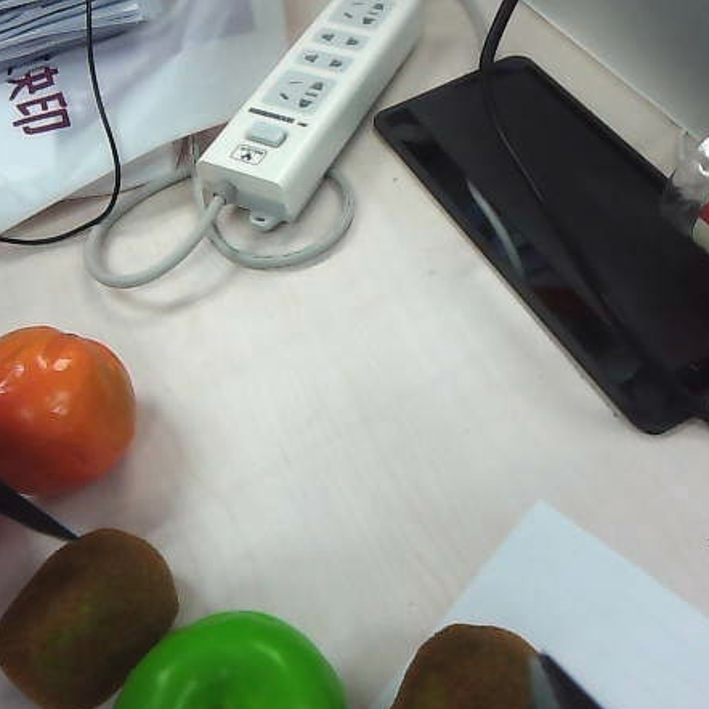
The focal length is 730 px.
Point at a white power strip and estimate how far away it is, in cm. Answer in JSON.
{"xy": [265, 166], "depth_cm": 39.8}
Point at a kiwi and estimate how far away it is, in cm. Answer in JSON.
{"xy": [98, 603], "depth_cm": 27.6}
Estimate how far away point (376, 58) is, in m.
0.45
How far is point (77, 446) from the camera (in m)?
0.32
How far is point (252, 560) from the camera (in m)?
0.33
